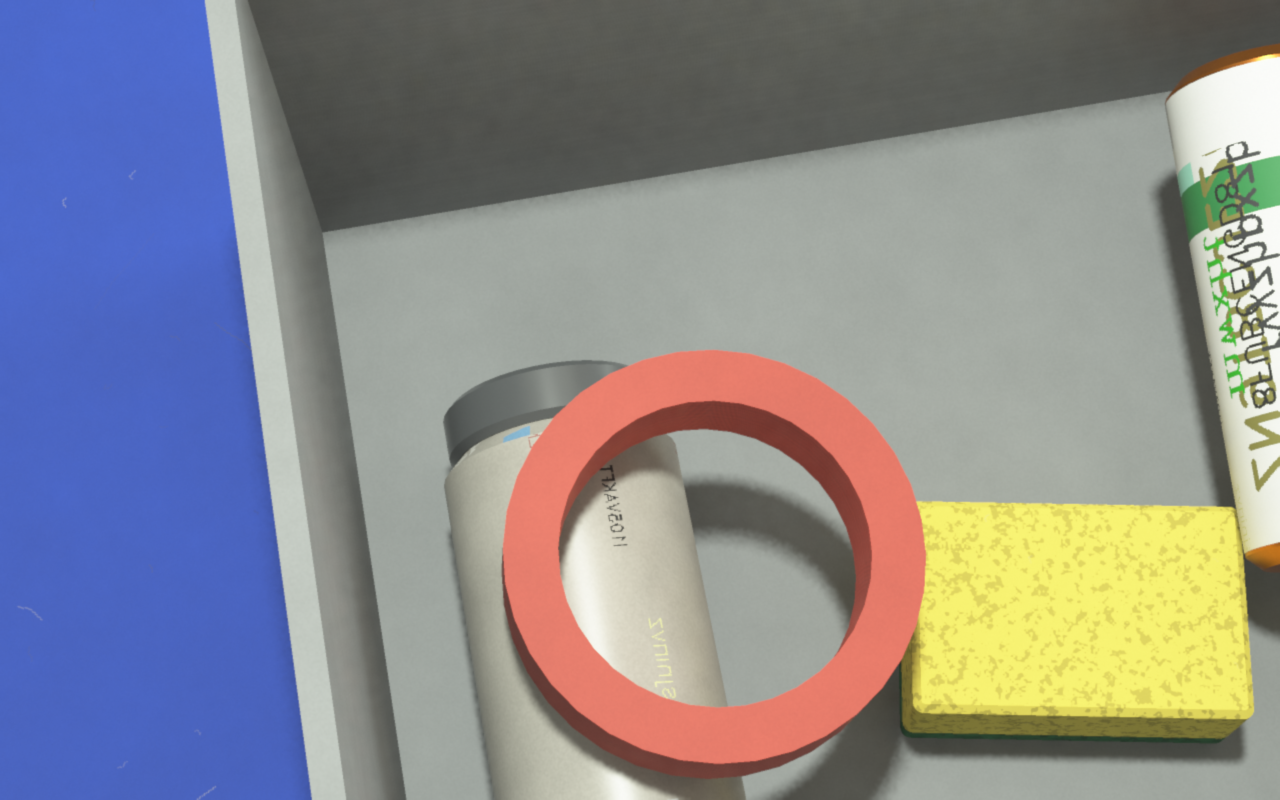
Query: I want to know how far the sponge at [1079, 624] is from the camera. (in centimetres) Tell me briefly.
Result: From the lens, the sponge at [1079, 624] is about 59.7 cm away.
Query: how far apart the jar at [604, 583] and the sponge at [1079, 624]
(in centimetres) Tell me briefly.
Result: The estimated distance from the sponge at [1079, 624] to the jar at [604, 583] is 12.7 cm.
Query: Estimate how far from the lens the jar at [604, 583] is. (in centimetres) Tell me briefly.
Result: From the viewpoint of this photo, the jar at [604, 583] is 57.1 cm away.
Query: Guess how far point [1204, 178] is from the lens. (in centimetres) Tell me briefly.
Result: Point [1204, 178] is at a depth of 60.2 cm.
